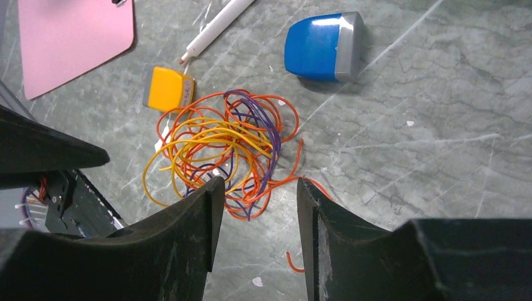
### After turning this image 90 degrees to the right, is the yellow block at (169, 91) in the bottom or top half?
top

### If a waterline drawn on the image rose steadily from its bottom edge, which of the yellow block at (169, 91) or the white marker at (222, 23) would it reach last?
the white marker

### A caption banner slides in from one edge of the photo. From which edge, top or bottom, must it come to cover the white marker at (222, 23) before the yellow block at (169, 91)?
top

